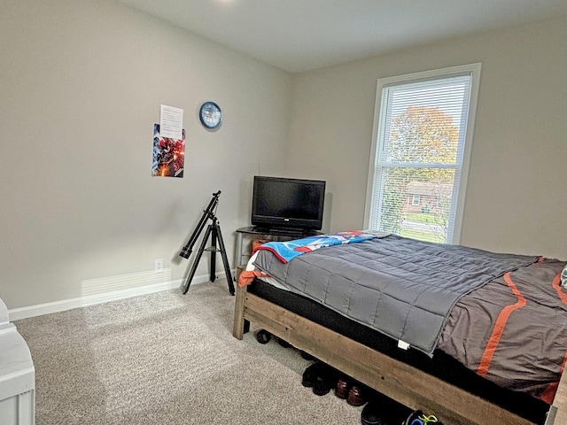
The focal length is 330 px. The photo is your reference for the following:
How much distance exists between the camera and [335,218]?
3.93 m

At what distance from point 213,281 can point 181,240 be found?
592 mm

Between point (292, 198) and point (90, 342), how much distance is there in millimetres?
2282

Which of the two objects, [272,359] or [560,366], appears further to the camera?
[272,359]

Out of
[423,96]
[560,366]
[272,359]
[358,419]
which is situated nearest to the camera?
[560,366]

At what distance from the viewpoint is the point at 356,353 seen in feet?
5.57

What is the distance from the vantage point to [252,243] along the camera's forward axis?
12.8ft

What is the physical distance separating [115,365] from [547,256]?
319 centimetres

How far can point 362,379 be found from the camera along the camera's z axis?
1685 millimetres

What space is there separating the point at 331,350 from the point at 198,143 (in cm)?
245

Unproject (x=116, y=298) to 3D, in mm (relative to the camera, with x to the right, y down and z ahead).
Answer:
(-1509, 781, 2994)

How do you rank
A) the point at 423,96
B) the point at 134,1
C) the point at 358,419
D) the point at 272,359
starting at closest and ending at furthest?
the point at 358,419 → the point at 272,359 → the point at 134,1 → the point at 423,96

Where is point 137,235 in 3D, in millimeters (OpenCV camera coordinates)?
(-1358, 219, 3086)

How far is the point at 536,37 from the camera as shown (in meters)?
2.59

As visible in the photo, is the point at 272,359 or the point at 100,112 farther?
the point at 100,112

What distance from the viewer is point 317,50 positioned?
136 inches

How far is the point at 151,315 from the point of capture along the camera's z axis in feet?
8.93

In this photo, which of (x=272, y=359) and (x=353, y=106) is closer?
(x=272, y=359)

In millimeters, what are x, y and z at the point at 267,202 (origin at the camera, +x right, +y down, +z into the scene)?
(-174, -114, 3719)

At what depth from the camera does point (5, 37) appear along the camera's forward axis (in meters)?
2.28

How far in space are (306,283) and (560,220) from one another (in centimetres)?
210

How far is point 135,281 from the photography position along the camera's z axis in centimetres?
312

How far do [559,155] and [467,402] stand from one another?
2.18 metres
